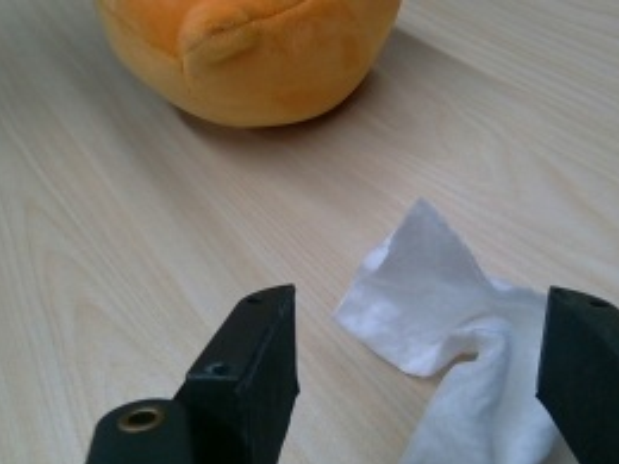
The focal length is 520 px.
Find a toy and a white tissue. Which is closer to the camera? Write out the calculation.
Toy: at (255, 63), depth ≈ 19.7 cm
White tissue: at (429, 312), depth ≈ 16.7 cm
Comparison: 16.7 < 19.7
Closer to the camera: white tissue
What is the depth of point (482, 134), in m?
0.24
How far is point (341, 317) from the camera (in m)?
0.18
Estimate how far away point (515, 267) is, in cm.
19.1
